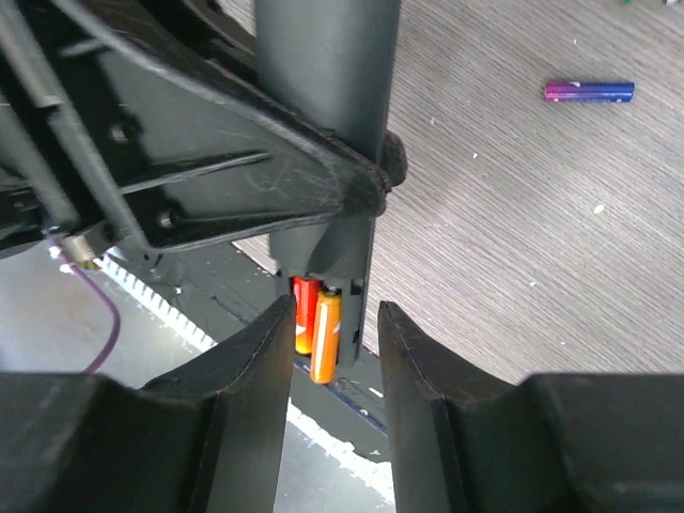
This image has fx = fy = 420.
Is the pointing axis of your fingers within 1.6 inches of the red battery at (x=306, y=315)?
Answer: yep
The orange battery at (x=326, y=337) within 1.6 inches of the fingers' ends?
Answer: yep
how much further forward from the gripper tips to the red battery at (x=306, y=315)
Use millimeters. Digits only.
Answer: 7
